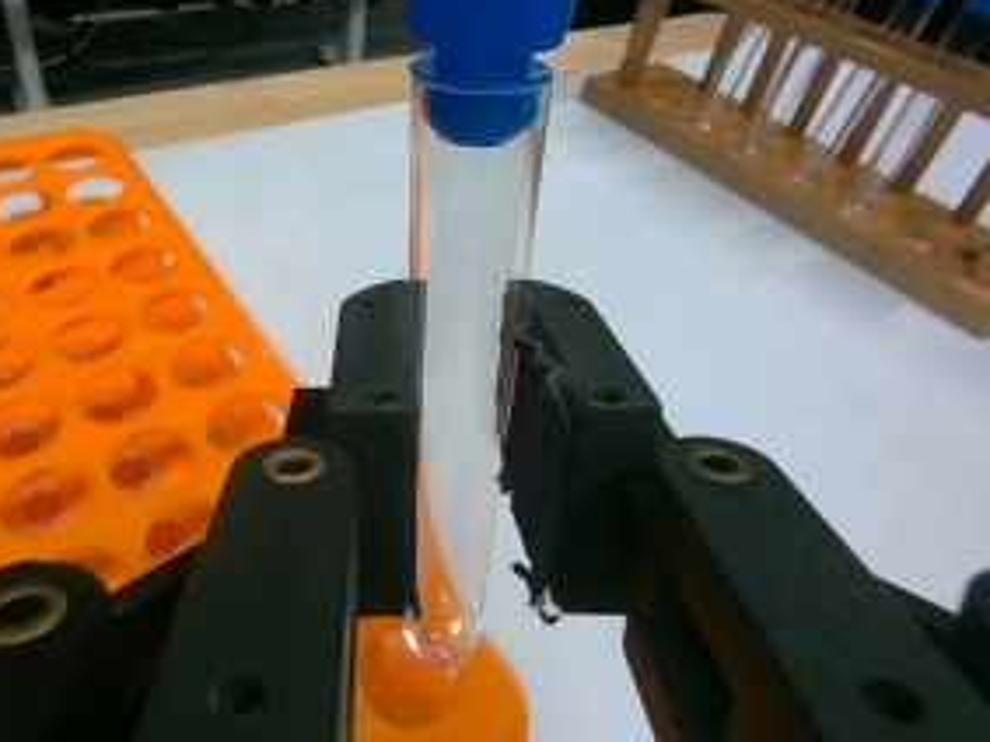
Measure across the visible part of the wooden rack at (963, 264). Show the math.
Physical size ≈ 8.6 cm
Opposite edges: (811, 233), (884, 40)
Apparent size = √((884 − 811)² + (233 − 40)²) = 206 px
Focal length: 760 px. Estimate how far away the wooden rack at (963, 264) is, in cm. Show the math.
Distance from the camera = focal length × physical size ÷ apparent size = 760 × 8.6 ÷ 206 = 31.7 cm
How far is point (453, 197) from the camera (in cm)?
7.0
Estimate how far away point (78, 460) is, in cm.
16.4
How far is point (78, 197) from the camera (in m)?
0.246
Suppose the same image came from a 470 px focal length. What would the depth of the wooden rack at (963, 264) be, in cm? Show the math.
Distance from the camera = focal length × physical size ÷ apparent size = 470 × 8.6 ÷ 206 = 19.6 cm
